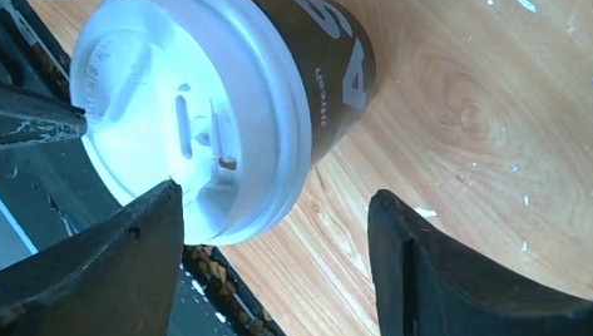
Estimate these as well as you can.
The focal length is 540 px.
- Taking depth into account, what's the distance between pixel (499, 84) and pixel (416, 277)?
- Pixel (499, 84) and pixel (416, 277) are 14.6 cm apart.
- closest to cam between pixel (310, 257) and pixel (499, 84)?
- The nearer to the camera, of pixel (310, 257) and pixel (499, 84), is pixel (499, 84).
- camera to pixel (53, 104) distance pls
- Pixel (53, 104) is at a depth of 15.7 cm.
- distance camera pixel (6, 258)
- The distance between the lens and pixel (6, 258) is 44.1 cm.
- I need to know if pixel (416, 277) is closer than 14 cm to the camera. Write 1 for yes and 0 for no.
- 1
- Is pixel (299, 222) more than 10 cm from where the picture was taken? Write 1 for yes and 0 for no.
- 1
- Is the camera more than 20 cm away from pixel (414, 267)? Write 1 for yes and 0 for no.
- 0
